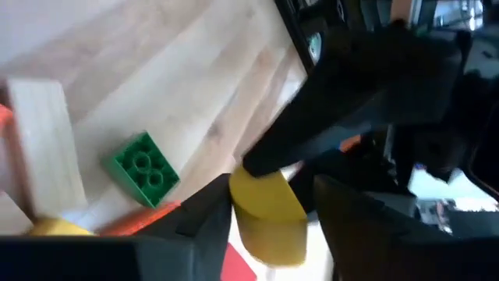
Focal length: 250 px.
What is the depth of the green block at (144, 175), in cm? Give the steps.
Real span ≈ 4.8 cm
Edge pixels: (124, 146), (161, 199)
Span in the image = sqrt((161 - 124)^2 + (199 - 146)^2) = 65 px
Depth = focal length * real span / span in the image = 250 * 4.8 / 65 = 18.5 cm
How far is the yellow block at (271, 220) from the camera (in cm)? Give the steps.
Real span ≈ 3.2 cm
Edge pixels: (262, 177), (282, 265)
Span in the image = sqrt((282 - 262)^2 + (265 - 177)^2) = 90 px
Depth = focal length * real span / span in the image = 250 * 3.2 / 90 = 8.9 cm
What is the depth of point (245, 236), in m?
0.091
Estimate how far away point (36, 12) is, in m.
0.154
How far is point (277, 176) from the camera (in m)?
0.097
